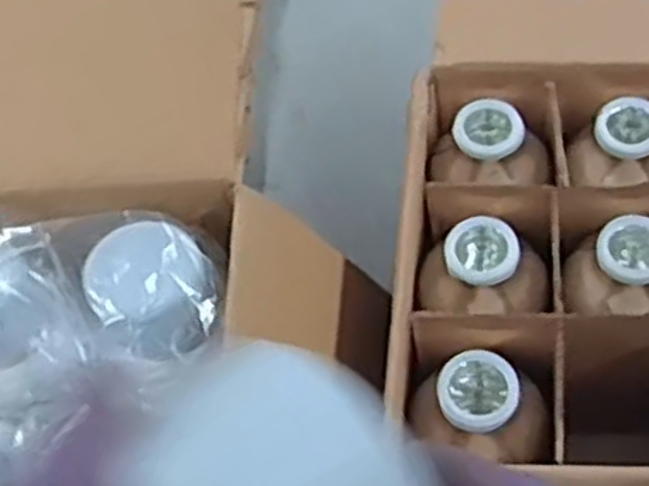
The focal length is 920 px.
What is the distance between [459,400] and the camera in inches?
25.31

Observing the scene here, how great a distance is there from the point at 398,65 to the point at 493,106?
40.9cm

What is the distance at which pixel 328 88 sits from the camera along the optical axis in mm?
1140

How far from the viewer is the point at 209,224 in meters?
0.75

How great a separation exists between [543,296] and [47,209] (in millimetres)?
381

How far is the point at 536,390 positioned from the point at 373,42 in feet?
2.05

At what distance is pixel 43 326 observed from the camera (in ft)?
2.27

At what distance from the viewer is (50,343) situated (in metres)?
0.69

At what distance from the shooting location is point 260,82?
1.14 metres

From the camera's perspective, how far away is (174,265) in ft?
2.22

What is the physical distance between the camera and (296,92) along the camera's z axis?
3.725 feet

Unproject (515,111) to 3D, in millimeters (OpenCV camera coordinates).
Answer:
(162, -110, 772)

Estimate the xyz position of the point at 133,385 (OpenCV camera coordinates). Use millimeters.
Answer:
(-132, 102, 676)

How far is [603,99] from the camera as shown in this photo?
0.78 metres

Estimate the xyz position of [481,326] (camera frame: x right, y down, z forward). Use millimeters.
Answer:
(121, 63, 691)

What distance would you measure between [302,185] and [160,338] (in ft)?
1.51
